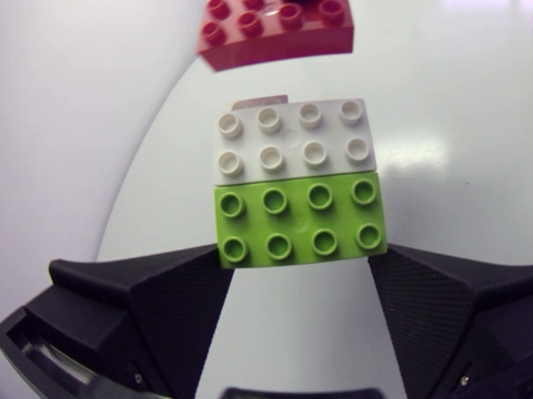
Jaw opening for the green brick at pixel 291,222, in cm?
I'd estimate 3.3 centimeters.

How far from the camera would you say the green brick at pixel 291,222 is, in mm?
96 millimeters.

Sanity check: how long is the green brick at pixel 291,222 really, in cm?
It comes to about 6.6 centimeters.

